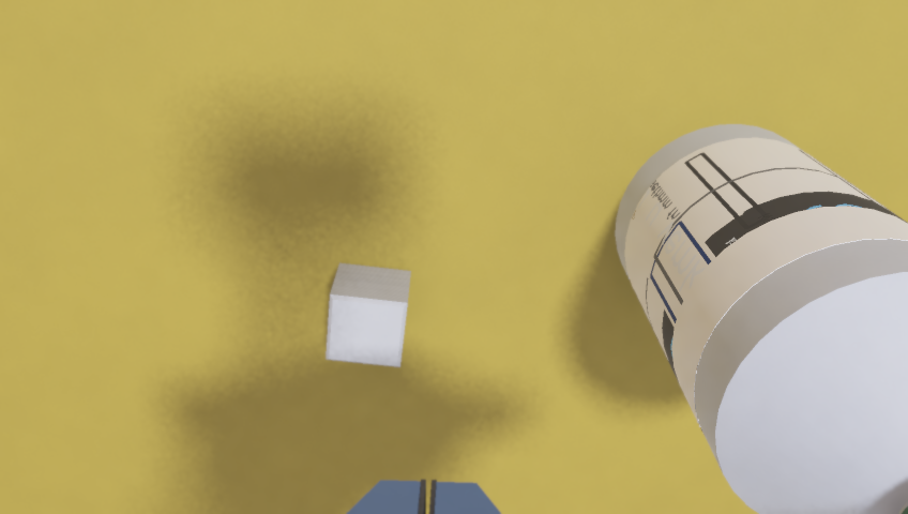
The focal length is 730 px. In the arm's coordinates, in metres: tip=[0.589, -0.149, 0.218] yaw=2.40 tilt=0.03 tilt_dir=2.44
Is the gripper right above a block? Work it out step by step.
Block: pixel (367, 315)
Where the gripper would land: (438, 232)
Gap right in the image ≈ -0.021 m
Gap up in the image ≈ -0.018 m
Image right, in the arm's axes = (cos(yaw), sin(yaw)) = (cos(2.40), sin(2.40)) = (-0.737, 0.675)
Image up, in the arm's axes = (-sin(yaw), cos(yaw)) = (-0.675, -0.737)
Move = gap right · image right + gap up · image up = -0.021 · (-0.737, 0.675) + (-0.018) · (-0.675, -0.737) = (0.028, -0.001) m
Goal = tip + move = (0.589, -0.149) + (0.028, -0.001) = (0.617, -0.150) m
Length of the move = √(0.028² + (-0.001)²) = 0.028 m
Lined up (within 0.02 m)? 0.028 ≥ 0.02, so no
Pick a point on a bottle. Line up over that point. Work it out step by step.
Bottle: pixel (777, 317)
Where the gripper would land: (438, 232)
Gap right in the image ≈ 0.066 m
Gap up in the image ≈ 0.027 m (measured parallel to the ground, though from here the point appears below the landing spot)
Image right, in the arm's axes = (cos(yaw), sin(yaw)) = (cos(2.40), sin(2.40)) = (-0.737, 0.675)
Image up, in the arm's axes = (-sin(yaw), cos(yaw)) = (-0.675, -0.737)
Move = gap right · image right + gap up · image up = 0.066 · (-0.737, 0.675) + 0.027 · (-0.675, -0.737) = (-0.067, 0.025) m
Goal = tip + move = (0.589, -0.149) + (-0.067, 0.025) = (0.522, -0.124) m
Length of the move = √((-0.067)² + 0.025²) = 0.072 m
Lined up before the move (within 0.02 m)? 0.072 ≥ 0.02, so no
